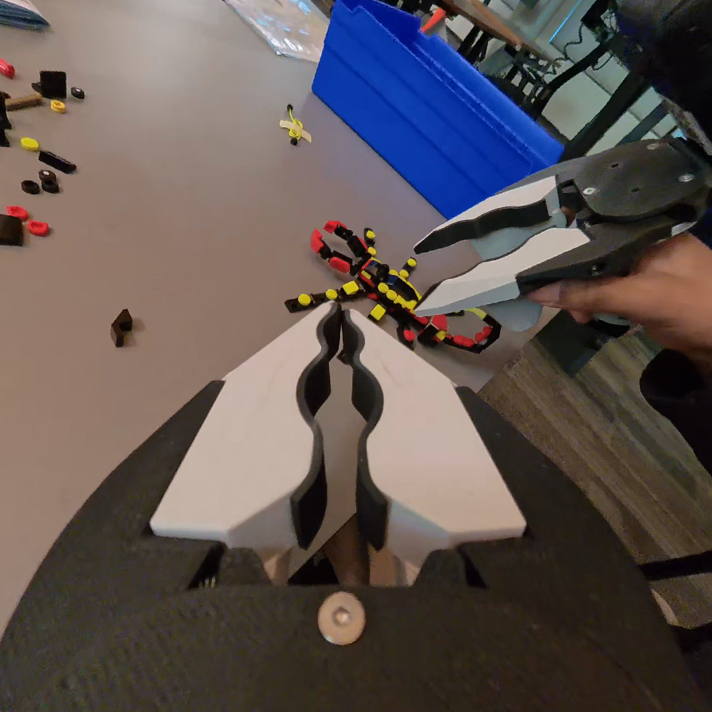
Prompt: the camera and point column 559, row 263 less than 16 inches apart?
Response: yep

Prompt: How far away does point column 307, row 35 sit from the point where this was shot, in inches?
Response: 23.3 inches

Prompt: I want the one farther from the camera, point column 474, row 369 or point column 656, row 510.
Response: point column 656, row 510

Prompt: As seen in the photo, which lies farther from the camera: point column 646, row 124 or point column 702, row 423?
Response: point column 646, row 124

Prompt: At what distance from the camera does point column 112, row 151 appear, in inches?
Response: 10.1 inches

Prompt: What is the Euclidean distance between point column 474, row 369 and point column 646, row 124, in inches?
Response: 99.0 inches

